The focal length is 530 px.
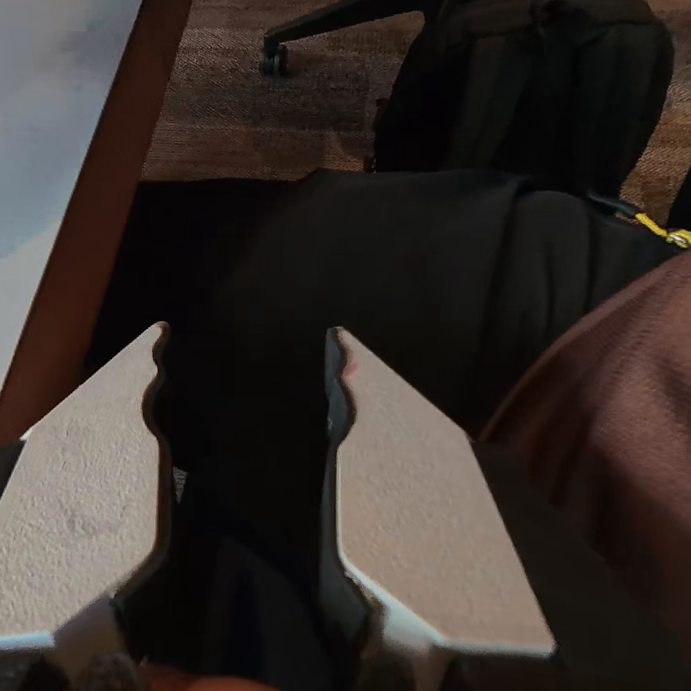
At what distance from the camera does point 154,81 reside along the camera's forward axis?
7.09 inches

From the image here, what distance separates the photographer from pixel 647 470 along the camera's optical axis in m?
0.12

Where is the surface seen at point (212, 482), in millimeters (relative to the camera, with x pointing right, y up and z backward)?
(-46, -46, -167)

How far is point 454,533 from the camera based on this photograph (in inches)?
3.10

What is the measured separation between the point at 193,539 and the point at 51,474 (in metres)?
0.08

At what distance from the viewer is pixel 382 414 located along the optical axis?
101mm

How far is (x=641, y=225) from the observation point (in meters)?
0.26

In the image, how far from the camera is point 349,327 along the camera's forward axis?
0.21 m

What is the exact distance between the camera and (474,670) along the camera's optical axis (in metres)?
0.06

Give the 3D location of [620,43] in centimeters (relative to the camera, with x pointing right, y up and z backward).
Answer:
(25.6, 29.1, -60.1)

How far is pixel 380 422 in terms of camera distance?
0.10 meters

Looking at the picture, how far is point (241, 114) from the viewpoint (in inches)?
44.22

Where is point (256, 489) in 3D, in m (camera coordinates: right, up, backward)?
(-0.032, -0.050, -0.175)
